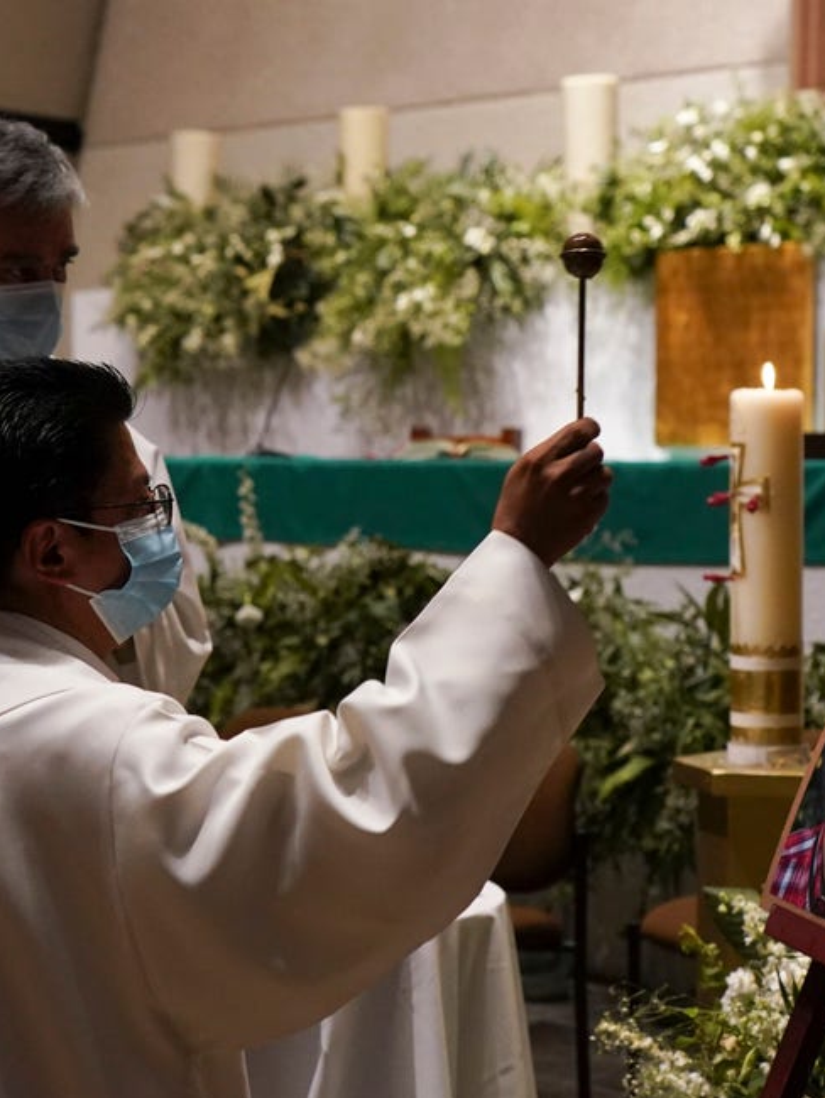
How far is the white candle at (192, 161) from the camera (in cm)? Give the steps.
Endpoints: (195, 129), (195, 204)
Physical size ≈ 29.5 cm
Apparent size = 204 − 129 = 75 px
Focal length ≈ 2130 px
Distance = focal length × physical size ÷ apparent size = 2130 × 29.5 ÷ 75 = 837.8 cm
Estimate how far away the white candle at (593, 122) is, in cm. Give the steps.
Endpoints: (585, 73), (585, 186)
Physical size ≈ 37.6 cm
Apparent size = 186 − 73 = 113 px
Distance = focal length × physical size ÷ apparent size = 2130 × 37.6 ÷ 113 = 708.7 cm
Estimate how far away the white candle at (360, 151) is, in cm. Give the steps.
Endpoints: (362, 104), (362, 197)
Physical size ≈ 34.9 cm
Apparent size = 197 − 104 = 93 px
Distance = focal length × physical size ÷ apparent size = 2130 × 34.9 ÷ 93 = 799.3 cm
